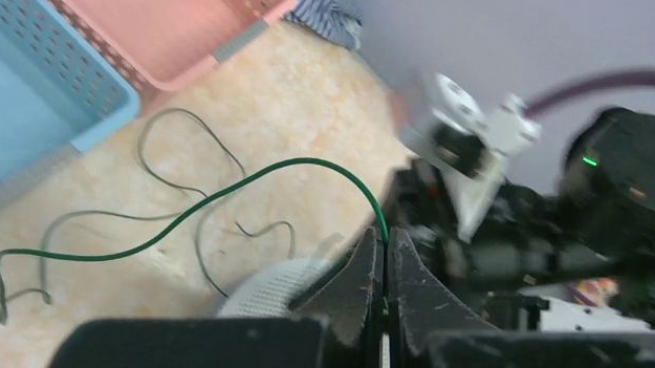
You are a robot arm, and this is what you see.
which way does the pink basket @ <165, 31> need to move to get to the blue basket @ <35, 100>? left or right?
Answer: left
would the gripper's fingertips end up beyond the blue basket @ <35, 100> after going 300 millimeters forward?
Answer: yes
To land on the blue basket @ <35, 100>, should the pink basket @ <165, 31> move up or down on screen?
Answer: down
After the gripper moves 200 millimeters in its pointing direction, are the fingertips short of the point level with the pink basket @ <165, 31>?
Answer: yes
